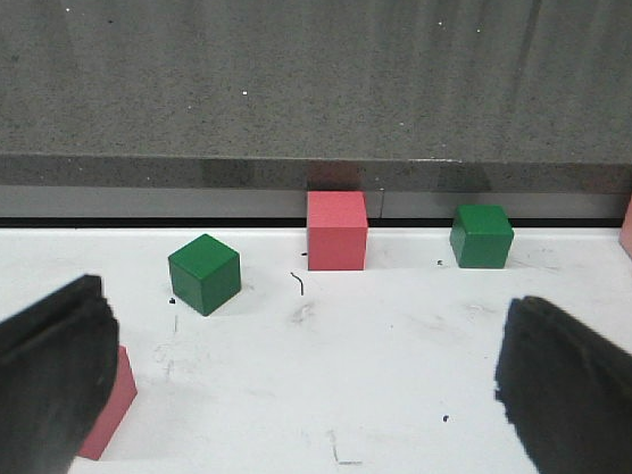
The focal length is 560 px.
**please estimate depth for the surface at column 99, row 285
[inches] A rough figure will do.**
about 4 in

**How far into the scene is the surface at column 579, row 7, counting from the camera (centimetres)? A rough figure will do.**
about 101 cm

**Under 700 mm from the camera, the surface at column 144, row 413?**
yep

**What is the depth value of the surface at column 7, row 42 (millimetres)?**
about 782 mm

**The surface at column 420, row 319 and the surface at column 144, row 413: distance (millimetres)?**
about 255 mm

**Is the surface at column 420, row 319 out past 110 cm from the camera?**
nope

